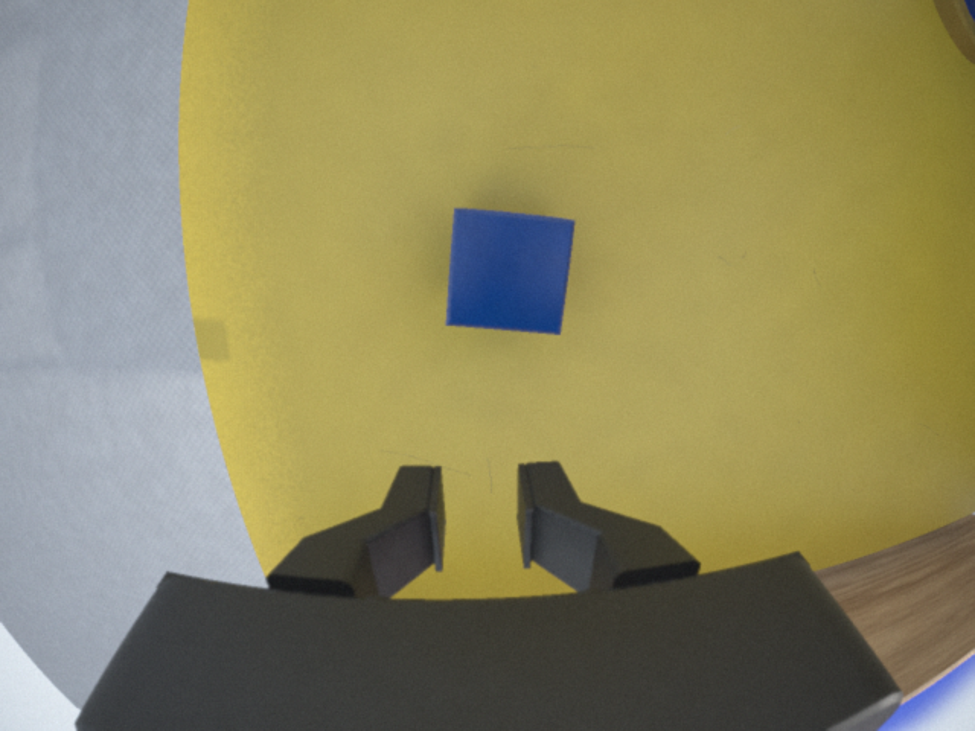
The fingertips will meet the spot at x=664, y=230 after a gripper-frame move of 8.1cm right, 6.6cm up and 8.8cm forward.
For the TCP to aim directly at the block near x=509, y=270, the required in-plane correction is 1.1cm right and 5.1cm up.
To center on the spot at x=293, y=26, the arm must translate left.
